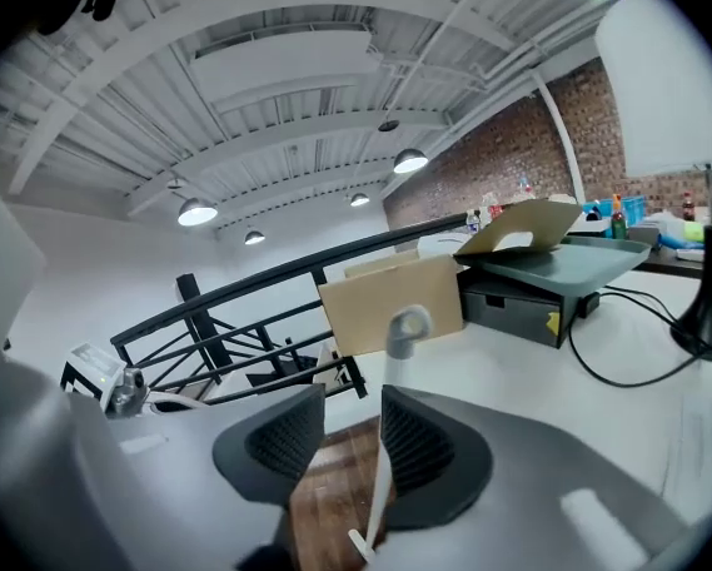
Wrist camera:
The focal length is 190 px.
how far is pixel x=494, y=174 from pixel x=274, y=123 in real life Best guess: 3.43 m.
Depth-wise, which is further back, pixel x=414, y=351 or pixel x=233, y=133? Pixel x=233, y=133 is deeper.
How far away from the viewer does pixel x=339, y=271 sit? Somewhere near 6.42 m.
Is distance camera to pixel x=381, y=125 smaller than 1.5 m? Answer yes or no. no
